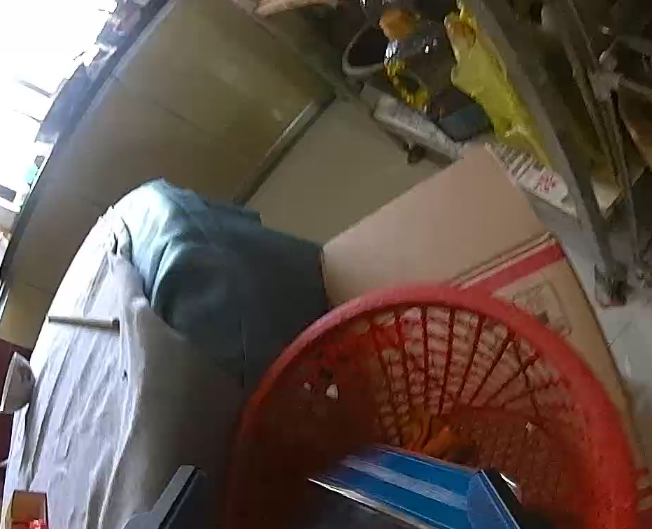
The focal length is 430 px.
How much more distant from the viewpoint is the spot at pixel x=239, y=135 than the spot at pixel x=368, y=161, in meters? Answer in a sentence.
The depth of the spot at pixel x=239, y=135 minus the depth of the spot at pixel x=368, y=161 comes out to 0.26 metres.
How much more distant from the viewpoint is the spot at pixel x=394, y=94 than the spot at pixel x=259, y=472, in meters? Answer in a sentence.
The depth of the spot at pixel x=394, y=94 minus the depth of the spot at pixel x=259, y=472 comes out to 0.56 metres.
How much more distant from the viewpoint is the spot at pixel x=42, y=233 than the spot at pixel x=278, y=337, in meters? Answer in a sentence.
The depth of the spot at pixel x=42, y=233 minus the depth of the spot at pixel x=278, y=337 comes out to 1.04 metres.
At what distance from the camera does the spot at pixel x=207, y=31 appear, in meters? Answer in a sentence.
The image puts the spot at pixel x=207, y=31 at a depth of 1.28 metres.
